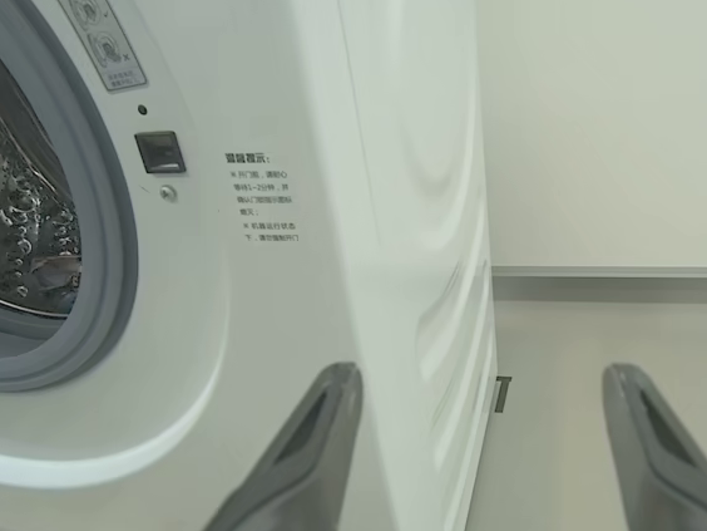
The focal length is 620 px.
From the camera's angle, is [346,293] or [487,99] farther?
[487,99]

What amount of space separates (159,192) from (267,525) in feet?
1.05

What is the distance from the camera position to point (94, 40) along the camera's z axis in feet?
1.13

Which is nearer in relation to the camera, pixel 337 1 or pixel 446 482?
pixel 337 1

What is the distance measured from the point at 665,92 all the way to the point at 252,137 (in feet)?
2.70

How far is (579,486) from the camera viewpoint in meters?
0.70

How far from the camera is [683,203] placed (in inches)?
38.60

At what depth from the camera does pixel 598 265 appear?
3.511ft

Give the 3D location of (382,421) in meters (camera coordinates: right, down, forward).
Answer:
(0.016, 0.097, 0.379)

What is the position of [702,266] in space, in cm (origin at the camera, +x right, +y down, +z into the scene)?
(60.3, -0.6, 101.0)

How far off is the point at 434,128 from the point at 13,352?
355 mm

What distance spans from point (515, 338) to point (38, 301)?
759 mm

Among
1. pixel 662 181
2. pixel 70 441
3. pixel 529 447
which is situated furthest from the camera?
pixel 662 181

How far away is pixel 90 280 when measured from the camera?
41.1 centimetres

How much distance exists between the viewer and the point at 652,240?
1021 millimetres

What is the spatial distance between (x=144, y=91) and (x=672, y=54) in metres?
0.83

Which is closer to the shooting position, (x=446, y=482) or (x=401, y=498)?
(x=401, y=498)

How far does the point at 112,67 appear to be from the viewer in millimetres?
349

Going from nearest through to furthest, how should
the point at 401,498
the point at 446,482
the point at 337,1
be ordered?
the point at 337,1 < the point at 401,498 < the point at 446,482

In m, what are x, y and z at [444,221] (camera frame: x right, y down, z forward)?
(0.079, -0.039, 0.555)

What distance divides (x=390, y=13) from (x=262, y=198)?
15.6 centimetres

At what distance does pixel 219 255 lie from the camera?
1.171ft

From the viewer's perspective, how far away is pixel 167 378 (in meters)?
0.43
